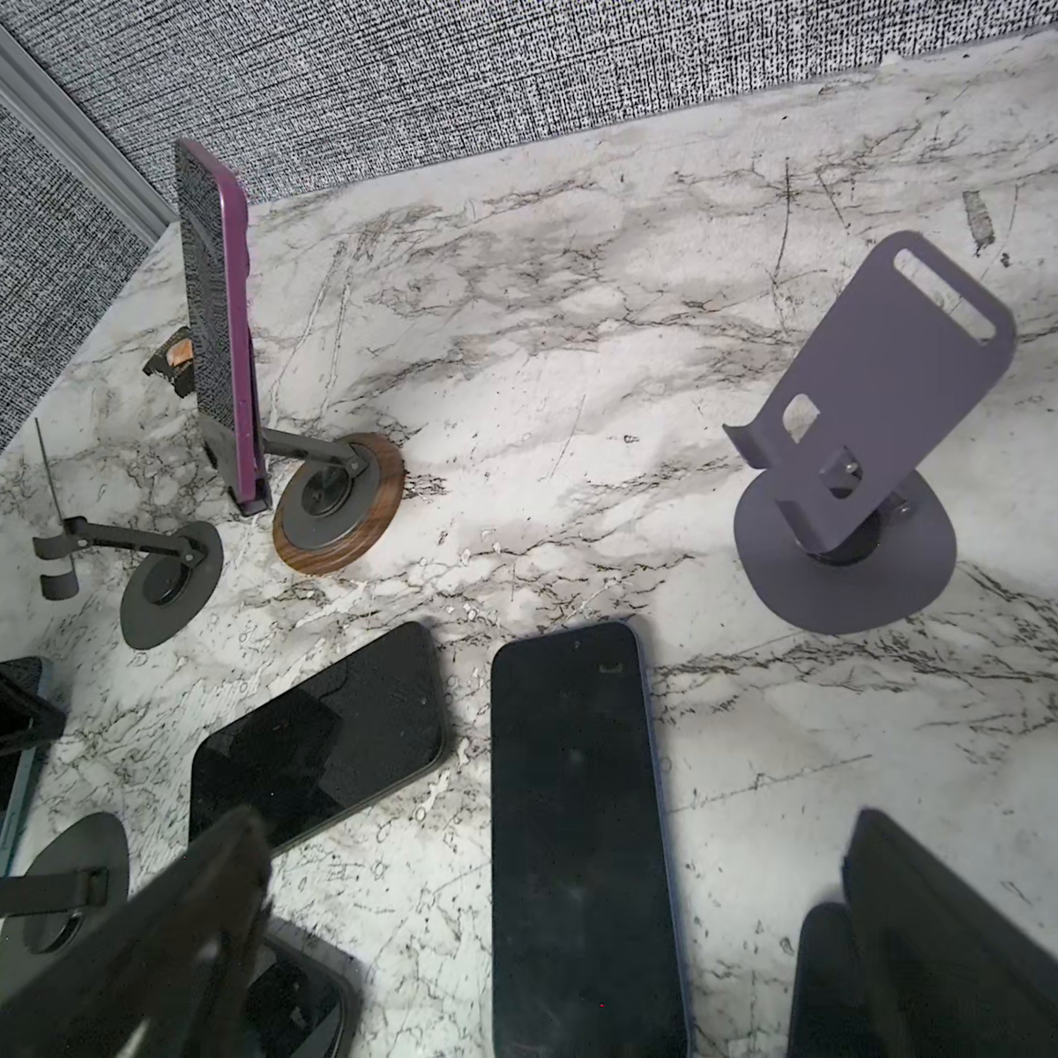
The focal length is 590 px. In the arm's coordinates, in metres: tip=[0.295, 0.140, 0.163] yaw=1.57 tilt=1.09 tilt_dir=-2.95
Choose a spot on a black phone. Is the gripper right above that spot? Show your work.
Black phone: pixel (587, 982)
Going straight down, the gripper lands at: (711, 904)
Gap right in the picture ≈ -0.045 m
Gap up in the picture ≈ -0.022 m
Picture right, in the arm's axes = (cos(yaw), sin(yaw)) = (cos(1.57), sin(1.57)) = (0.001, 1.000)
Picture up, in the arm's axes = (-sin(yaw), cos(yaw)) = (-1.000, 0.001)
Move = gap right · picture right + gap up · picture up = -0.045 · (0.001, 1.000) + (-0.022) · (-1.000, 0.001) = (0.022, -0.045) m
New position = tip + move = (0.295, 0.140) + (0.022, -0.045) = (0.317, 0.095) m
Distance to move = √(0.022² + (-0.045)²) = 0.050 m
Lined up (within 0.02 m)? 0.050 ≥ 0.02, so no
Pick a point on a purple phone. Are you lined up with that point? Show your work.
Purple phone: pixel (211, 196)
Going straight down, the gripper lands at: (711, 904)
Gap right in the picture ≈ -0.149 m
Gap up in the picture ≈ 0.228 m
Picture right, in the arm's axes = (cos(yaw), sin(yaw)) = (cos(1.57), sin(1.57)) = (0.001, 1.000)
Picture up, in the arm's axes = (-sin(yaw), cos(yaw)) = (-1.000, 0.001)
Move = gap right · picture right + gap up · picture up = -0.149 · (0.001, 1.000) + 0.228 · (-1.000, 0.001) = (-0.228, -0.149) m
New position = tip + move = (0.295, 0.140) + (-0.228, -0.149) = (0.067, -0.009) m
Distance to move = √((-0.228)² + (-0.149)²) = 0.272 m
Lined up (within 0.02 m)? 0.272 ≥ 0.02, so no
